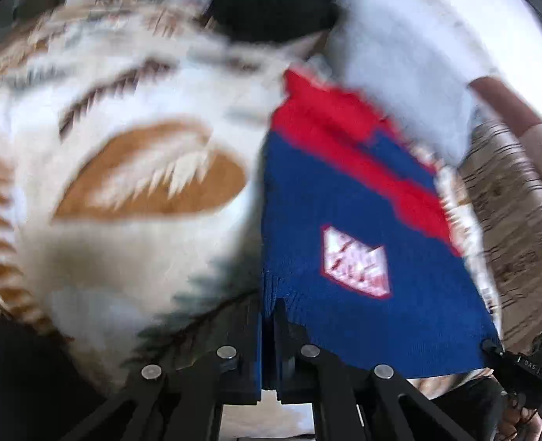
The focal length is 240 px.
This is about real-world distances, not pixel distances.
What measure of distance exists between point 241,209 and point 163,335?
4.17 inches

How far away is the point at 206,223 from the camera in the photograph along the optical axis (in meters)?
0.16

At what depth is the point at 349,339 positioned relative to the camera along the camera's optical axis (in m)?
0.15

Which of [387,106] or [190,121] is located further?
[387,106]

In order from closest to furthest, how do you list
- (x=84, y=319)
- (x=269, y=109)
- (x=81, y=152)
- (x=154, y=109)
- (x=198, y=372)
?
(x=198, y=372) < (x=84, y=319) < (x=81, y=152) < (x=154, y=109) < (x=269, y=109)

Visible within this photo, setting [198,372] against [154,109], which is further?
[154,109]

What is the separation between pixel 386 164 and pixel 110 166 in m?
0.37

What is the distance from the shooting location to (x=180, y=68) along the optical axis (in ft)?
0.88

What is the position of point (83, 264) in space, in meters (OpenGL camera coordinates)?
(-0.111, -0.023, -0.107)

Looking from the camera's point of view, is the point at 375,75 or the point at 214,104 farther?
the point at 375,75

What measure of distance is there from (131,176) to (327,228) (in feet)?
0.53

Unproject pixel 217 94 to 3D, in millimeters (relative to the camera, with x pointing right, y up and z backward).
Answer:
(-63, 156, -260)

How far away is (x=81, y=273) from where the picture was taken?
0.343 ft

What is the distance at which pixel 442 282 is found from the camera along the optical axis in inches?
9.79

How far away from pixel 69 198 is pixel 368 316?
0.24 meters

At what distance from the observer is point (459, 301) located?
0.801 feet

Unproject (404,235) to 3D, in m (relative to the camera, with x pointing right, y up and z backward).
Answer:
(0.165, -0.016, -0.261)

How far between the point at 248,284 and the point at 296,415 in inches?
4.14

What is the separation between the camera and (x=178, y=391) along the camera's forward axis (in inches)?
2.19

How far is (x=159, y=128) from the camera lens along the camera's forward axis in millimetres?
186

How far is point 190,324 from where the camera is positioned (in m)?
0.12

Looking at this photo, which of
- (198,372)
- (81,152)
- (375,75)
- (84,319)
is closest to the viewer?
(198,372)

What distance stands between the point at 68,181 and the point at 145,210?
69 millimetres
